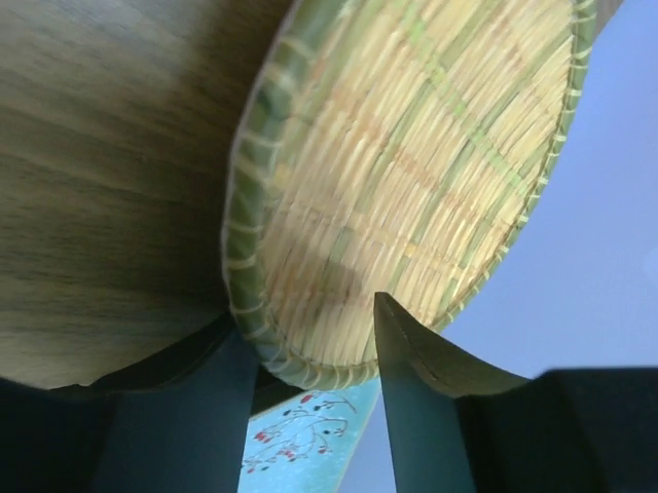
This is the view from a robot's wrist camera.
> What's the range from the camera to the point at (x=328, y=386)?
Estimated at 154 millimeters.
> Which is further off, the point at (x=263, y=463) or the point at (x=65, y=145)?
The more distant is the point at (x=263, y=463).
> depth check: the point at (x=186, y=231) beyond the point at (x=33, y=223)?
Yes.
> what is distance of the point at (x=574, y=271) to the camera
Maybe 242 millimeters.
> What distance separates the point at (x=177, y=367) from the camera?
Around 81 millimeters.
